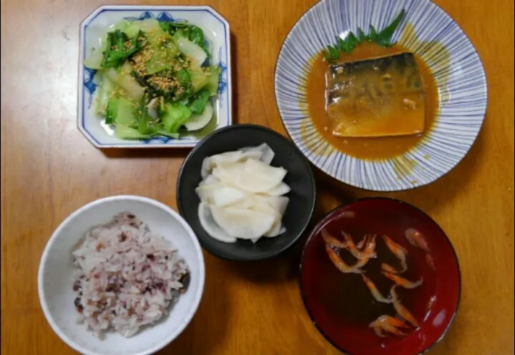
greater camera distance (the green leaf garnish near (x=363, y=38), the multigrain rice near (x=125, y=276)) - The green leaf garnish.
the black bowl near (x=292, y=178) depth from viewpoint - 58.4 cm.
